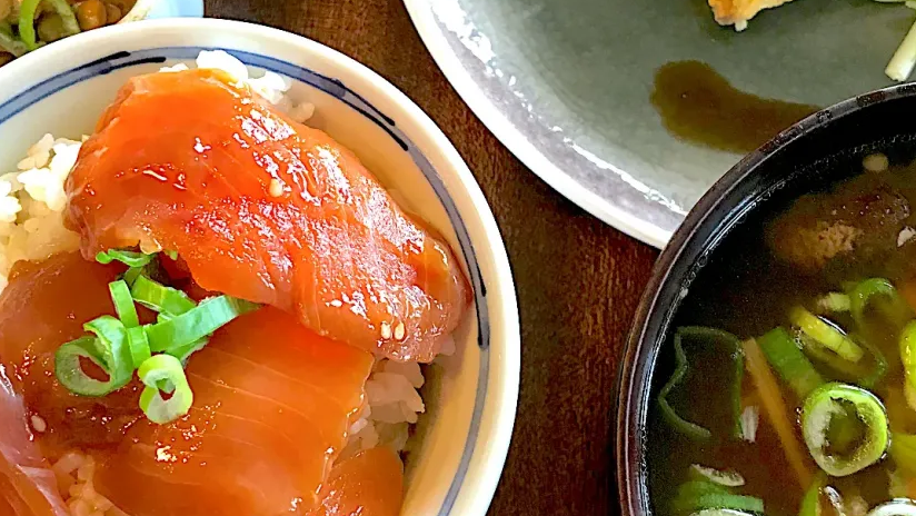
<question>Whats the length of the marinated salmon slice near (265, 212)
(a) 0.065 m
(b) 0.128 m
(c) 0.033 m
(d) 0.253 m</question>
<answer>a</answer>
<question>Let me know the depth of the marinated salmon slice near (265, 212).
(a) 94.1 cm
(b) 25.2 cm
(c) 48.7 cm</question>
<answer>b</answer>
